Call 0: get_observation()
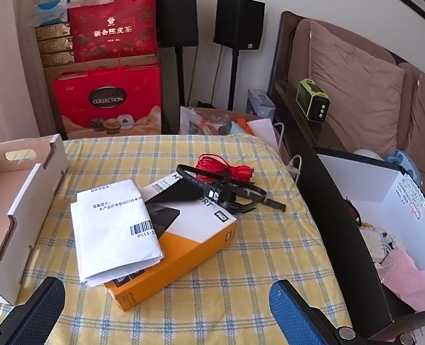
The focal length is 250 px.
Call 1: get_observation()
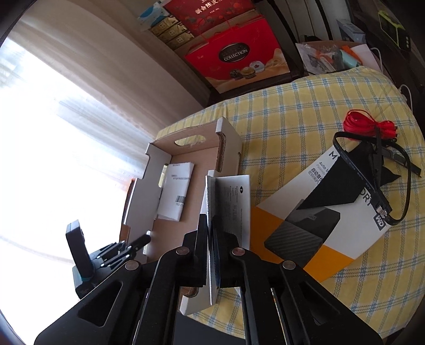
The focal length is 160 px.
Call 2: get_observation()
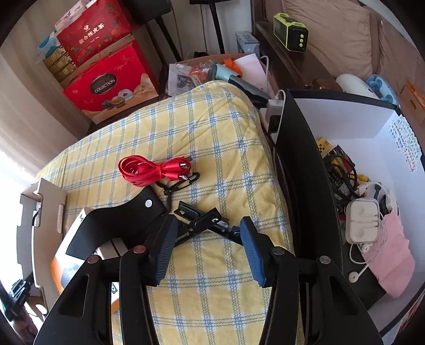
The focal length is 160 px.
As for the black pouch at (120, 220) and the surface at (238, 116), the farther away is the surface at (238, 116).
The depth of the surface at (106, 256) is 4.5 inches.
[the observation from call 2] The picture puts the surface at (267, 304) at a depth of 4.3 inches.
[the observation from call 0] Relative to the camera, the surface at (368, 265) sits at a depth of 9.3 inches.
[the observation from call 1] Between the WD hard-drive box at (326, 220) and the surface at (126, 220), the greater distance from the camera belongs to the surface at (126, 220).
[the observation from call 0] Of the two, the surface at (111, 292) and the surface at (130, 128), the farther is the surface at (130, 128).
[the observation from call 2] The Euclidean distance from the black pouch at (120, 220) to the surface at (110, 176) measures 3.4 inches.
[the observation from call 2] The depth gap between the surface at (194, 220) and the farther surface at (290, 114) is 0.9 inches.
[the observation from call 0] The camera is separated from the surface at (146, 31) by 26.1 inches.
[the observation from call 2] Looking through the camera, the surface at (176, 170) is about 6.2 inches away.
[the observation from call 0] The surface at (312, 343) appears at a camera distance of 2.5 inches.
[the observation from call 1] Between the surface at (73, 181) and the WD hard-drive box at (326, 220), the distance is 24.7 inches.
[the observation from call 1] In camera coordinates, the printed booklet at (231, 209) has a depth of 5.2 inches.
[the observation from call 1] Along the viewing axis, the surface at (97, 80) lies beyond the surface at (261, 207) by 5.8 inches.
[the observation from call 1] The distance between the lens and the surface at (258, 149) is 9.2 inches.
